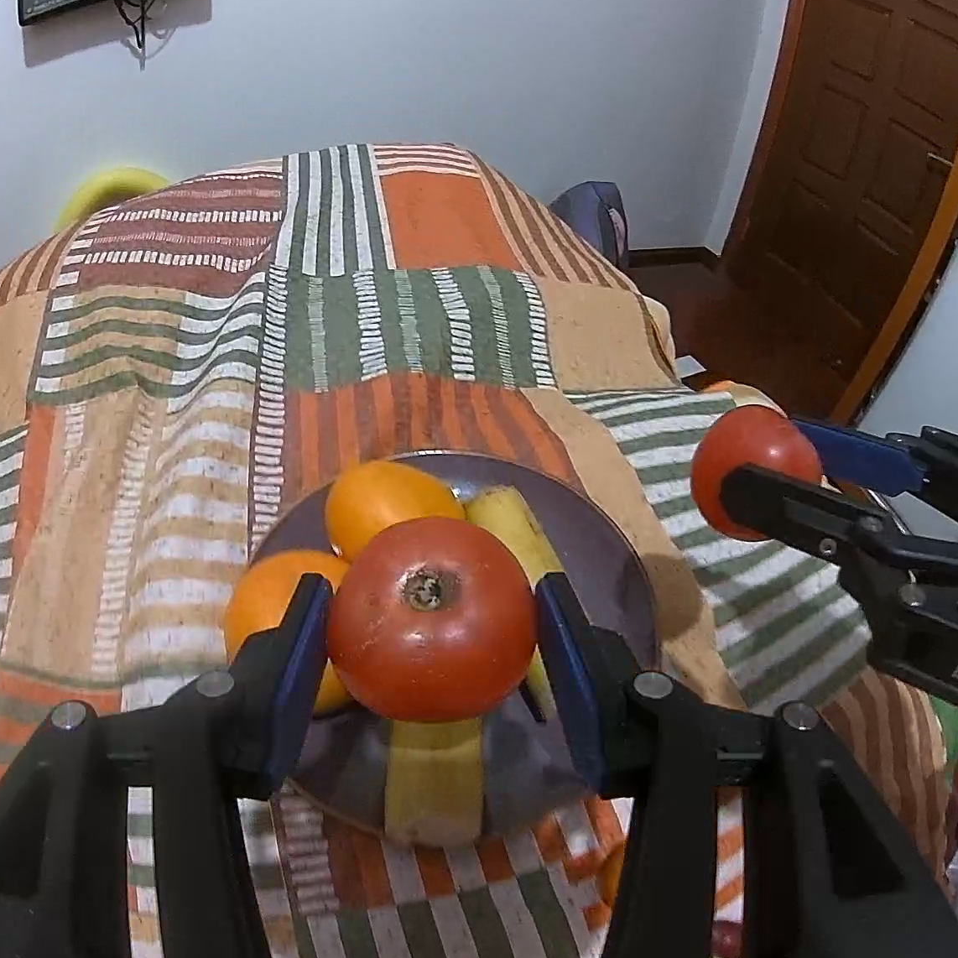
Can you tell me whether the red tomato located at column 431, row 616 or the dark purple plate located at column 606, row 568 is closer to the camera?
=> The red tomato.
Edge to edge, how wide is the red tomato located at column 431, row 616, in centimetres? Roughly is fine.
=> About 4 centimetres.
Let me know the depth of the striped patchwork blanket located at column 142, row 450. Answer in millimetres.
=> About 285 millimetres.
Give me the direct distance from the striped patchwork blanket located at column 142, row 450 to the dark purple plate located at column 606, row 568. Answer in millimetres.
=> About 276 millimetres.
